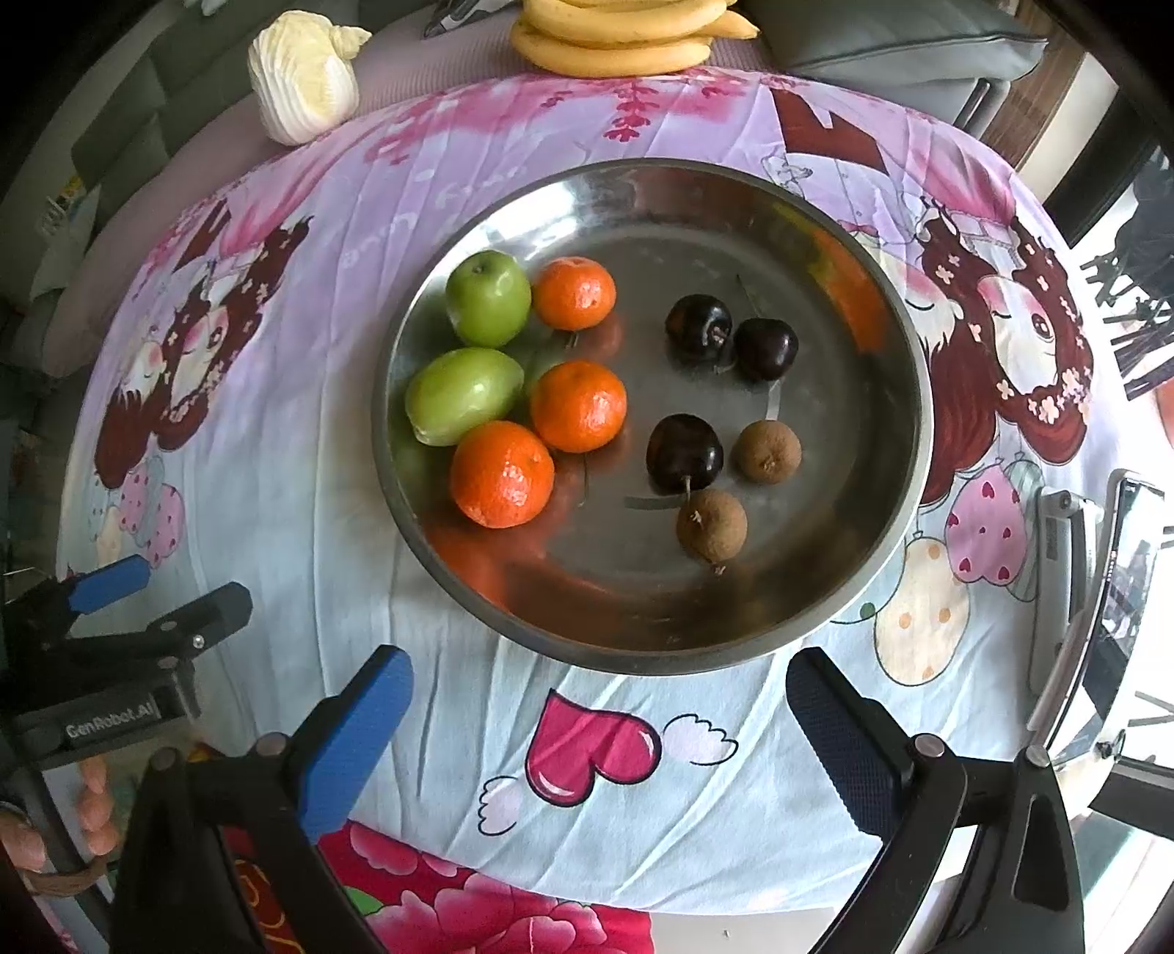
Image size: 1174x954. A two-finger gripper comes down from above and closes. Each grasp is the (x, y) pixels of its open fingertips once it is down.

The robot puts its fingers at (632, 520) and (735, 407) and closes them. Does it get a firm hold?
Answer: Yes

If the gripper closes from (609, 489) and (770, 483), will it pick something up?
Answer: No

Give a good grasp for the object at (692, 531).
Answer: [[674, 404], [707, 583]]

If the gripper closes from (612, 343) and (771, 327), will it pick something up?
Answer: No

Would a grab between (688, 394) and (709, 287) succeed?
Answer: Yes

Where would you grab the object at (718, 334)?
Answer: [[657, 379], [730, 294]]

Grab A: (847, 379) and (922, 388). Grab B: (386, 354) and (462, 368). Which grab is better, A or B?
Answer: A

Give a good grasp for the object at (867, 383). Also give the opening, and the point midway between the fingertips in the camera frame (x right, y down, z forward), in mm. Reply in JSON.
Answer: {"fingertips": [[780, 509], [871, 632]], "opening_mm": 63, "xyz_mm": [90, 22, 156]}

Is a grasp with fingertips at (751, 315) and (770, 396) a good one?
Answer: Yes

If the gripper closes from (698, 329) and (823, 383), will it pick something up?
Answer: No

